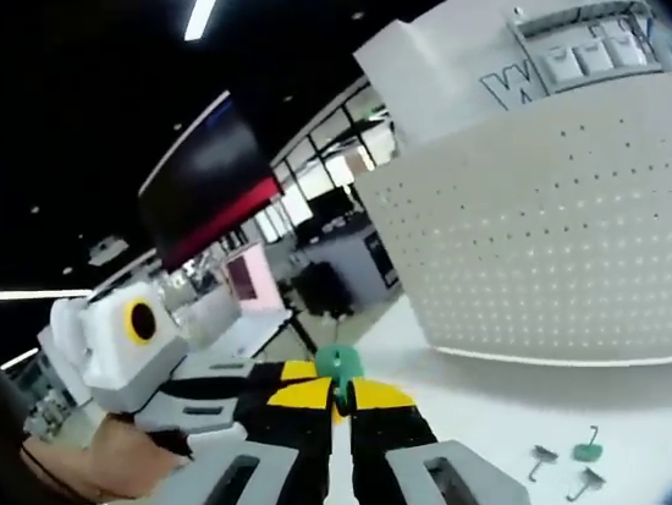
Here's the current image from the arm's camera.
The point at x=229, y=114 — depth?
Looks like 57.4 centimetres.

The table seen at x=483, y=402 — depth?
Looks like 30.3 centimetres.

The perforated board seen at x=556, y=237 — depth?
Looks like 21.8 centimetres.

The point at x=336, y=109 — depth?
Looks like 388.0 centimetres.

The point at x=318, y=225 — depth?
Looks like 305.8 centimetres.

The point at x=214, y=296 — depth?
Looks like 393.7 centimetres.

